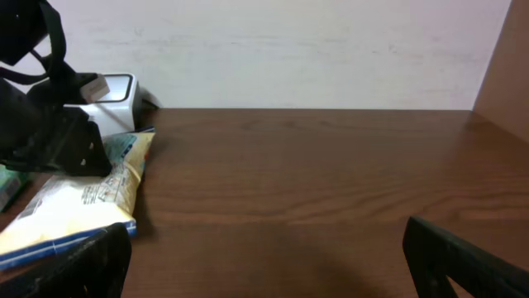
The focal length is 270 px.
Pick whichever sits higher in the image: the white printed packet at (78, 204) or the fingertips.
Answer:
the white printed packet at (78, 204)
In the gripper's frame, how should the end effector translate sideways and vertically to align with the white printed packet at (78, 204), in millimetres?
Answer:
188 left, then 93 down
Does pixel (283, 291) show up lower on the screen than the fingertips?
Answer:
yes
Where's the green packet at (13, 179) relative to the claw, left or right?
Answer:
left
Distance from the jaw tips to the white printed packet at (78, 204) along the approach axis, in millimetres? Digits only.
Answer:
148
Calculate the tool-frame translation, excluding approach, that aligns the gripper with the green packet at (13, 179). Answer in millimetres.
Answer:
320 left, then 107 down
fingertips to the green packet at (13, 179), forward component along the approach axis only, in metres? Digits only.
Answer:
0.219
